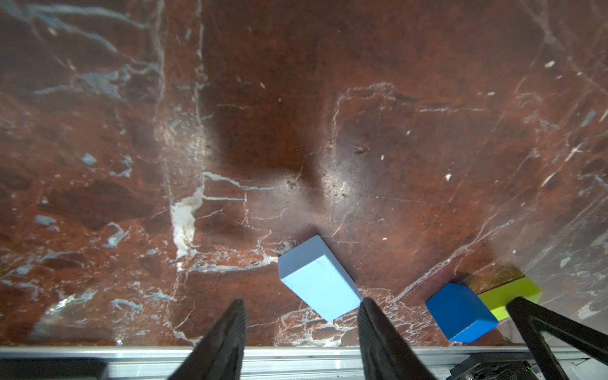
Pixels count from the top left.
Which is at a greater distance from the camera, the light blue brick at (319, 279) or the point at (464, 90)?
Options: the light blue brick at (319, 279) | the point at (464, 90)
the light blue brick at (319, 279)
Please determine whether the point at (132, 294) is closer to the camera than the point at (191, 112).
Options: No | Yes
No
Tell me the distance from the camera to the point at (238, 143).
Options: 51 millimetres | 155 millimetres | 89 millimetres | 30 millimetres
89 millimetres
